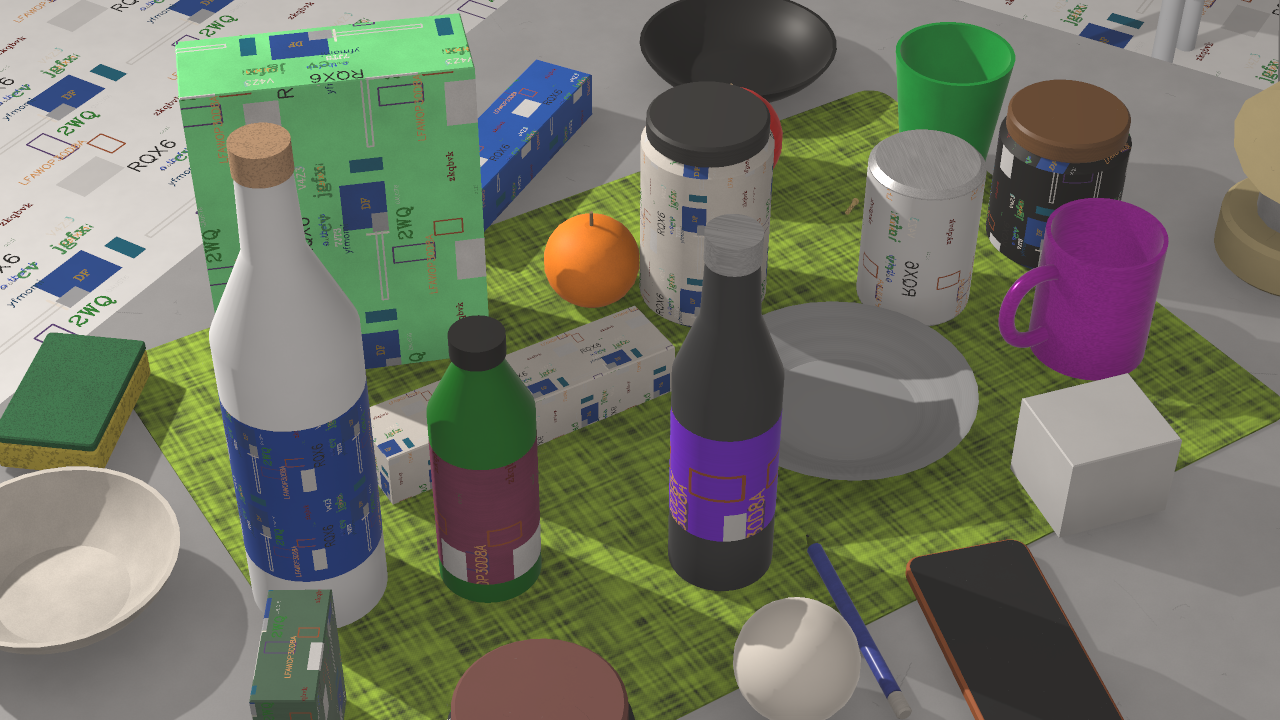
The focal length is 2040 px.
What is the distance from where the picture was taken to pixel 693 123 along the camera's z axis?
49.34 inches

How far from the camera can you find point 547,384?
4.031 feet

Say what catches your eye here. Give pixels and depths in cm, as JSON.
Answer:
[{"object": "plate", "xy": [867, 391], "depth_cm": 127.5}, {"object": "box", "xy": [355, 165], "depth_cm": 119.3}]

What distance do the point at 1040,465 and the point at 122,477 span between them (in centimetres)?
52.9

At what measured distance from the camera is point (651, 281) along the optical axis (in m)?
1.317

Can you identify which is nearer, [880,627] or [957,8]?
[880,627]

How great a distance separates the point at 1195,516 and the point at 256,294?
567 mm

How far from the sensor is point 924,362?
4.209ft

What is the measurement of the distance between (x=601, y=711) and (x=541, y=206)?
55.8 centimetres

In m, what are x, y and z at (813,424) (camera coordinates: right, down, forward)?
(0.106, 0.040, 1.252)

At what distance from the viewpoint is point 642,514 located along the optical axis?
1198mm

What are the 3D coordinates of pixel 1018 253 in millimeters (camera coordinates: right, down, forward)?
(253, -71, 1367)

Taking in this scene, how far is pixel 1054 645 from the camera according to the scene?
1111 mm

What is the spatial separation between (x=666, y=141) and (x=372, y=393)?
242mm

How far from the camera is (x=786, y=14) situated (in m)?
1.578

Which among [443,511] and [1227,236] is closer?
[443,511]

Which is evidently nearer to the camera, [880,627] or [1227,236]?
[880,627]

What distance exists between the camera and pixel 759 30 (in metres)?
1.584
